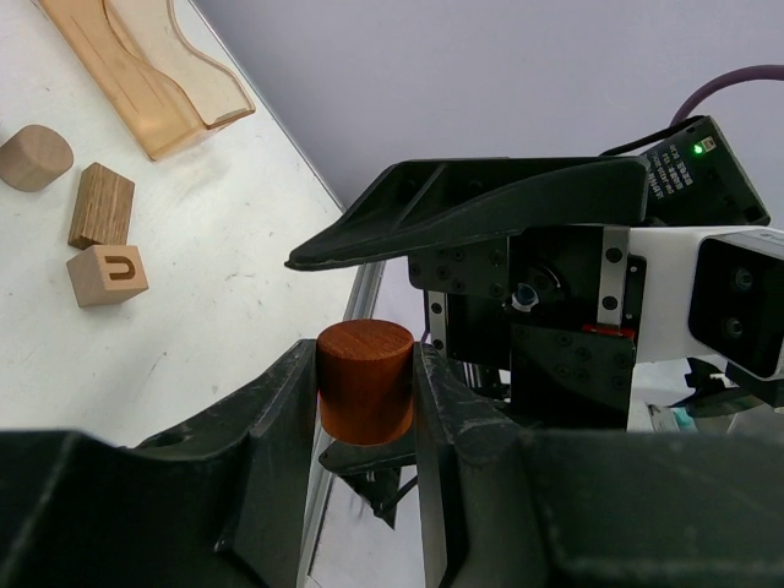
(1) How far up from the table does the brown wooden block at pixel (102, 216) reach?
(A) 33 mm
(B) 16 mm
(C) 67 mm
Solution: B
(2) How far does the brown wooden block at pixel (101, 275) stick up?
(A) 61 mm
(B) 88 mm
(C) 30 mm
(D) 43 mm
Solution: C
